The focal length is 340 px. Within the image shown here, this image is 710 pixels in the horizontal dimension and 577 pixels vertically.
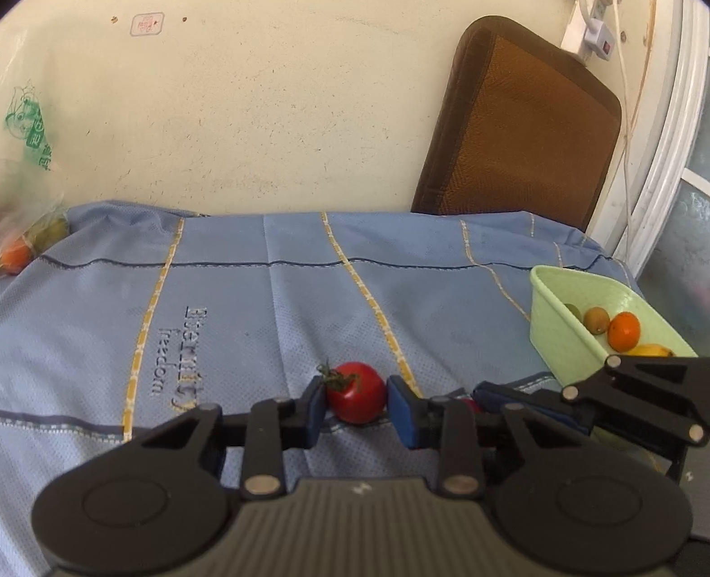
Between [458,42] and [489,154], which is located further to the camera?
[489,154]

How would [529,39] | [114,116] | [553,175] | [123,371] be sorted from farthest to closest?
1. [553,175]
2. [529,39]
3. [114,116]
4. [123,371]

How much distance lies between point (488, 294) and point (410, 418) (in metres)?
0.228

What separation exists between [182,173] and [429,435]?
33.4 cm

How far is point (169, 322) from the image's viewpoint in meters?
0.190

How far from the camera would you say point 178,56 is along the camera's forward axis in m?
0.230

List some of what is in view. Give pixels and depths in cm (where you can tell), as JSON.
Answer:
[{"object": "banana", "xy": [653, 351]}, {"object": "red tomato", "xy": [356, 393], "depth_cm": 13.5}, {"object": "kiwi", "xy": [596, 319], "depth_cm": 26.1}, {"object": "brown mat", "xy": [520, 131], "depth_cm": 35.9}, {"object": "light green basket", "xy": [561, 330], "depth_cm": 19.7}, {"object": "blue cloth", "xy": [245, 312], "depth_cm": 21.5}]

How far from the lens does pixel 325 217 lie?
1.194 feet

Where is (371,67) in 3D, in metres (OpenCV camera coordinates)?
(0.016, -0.230, 0.295)

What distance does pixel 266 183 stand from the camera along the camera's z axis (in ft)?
1.121

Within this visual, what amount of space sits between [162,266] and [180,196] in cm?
11.2

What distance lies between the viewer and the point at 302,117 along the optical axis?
311 mm

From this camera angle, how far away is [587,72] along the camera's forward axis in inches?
12.45

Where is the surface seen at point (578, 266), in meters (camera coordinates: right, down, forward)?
(0.333, -0.037, 0.422)

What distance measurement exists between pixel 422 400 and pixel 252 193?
30.5 centimetres

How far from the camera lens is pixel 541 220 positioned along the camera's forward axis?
0.453 metres

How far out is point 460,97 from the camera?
315 millimetres

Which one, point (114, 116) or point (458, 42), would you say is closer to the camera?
point (114, 116)
